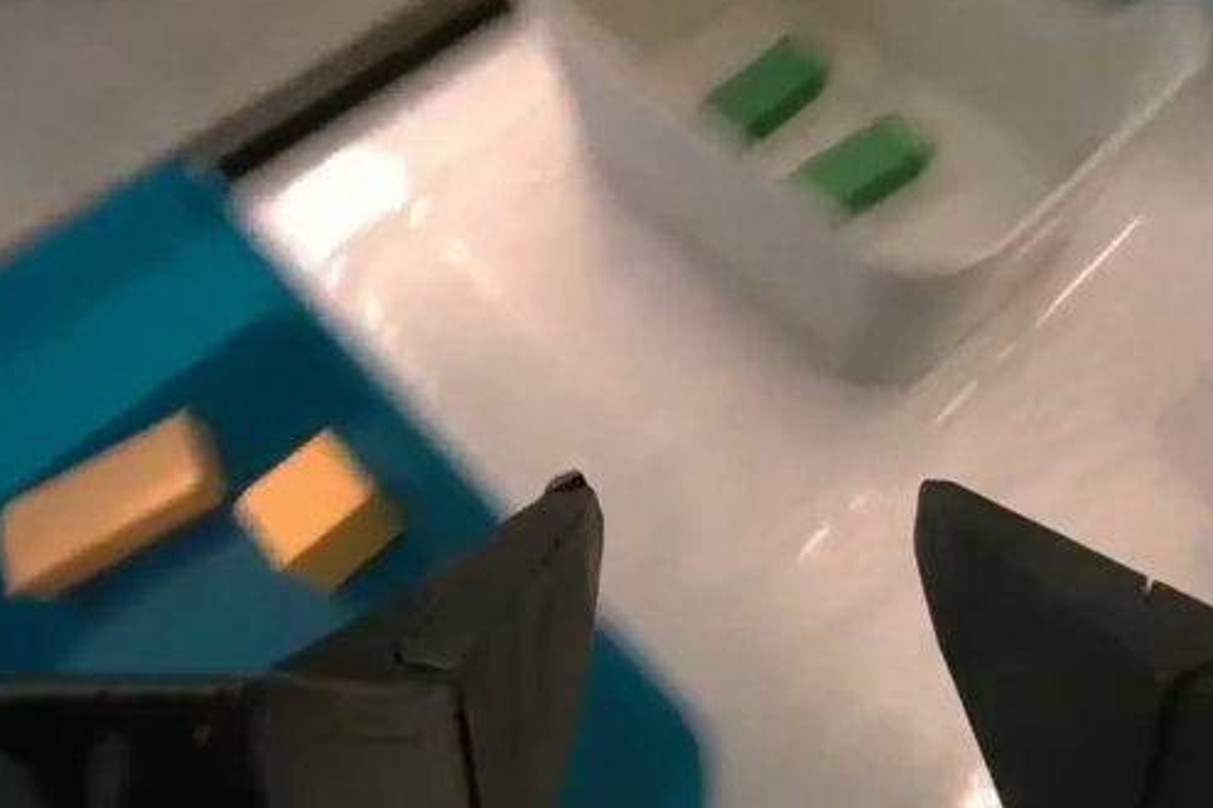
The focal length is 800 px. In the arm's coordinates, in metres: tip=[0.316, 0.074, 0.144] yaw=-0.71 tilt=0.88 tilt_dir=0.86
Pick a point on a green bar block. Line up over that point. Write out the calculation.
Green bar block: at (777, 84)
Spot straight below the gripper: (729, 696)
Offset right in the image ≈ 0.027 m
Offset up in the image ≈ 0.243 m
Image right, in the arm's axes = (cos(yaw), sin(yaw)) = (cos(-0.71), sin(-0.71)) = (0.758, -0.652)
Image up, in the arm's axes = (-sin(yaw), cos(yaw)) = (0.652, 0.758)
Move = offset right * image right + offset up * image up = 0.027 * (0.758, -0.652) + 0.243 * (0.652, 0.758) = (0.179, 0.167) m
New position = tip + move = (0.316, 0.074) + (0.179, 0.167) = (0.495, 0.241) m
Length of the move = sqrt(0.179^2 + 0.167^2) = 0.245 m
Lined up before the move (within 0.02 m)? 0.245 >= 0.02, so no
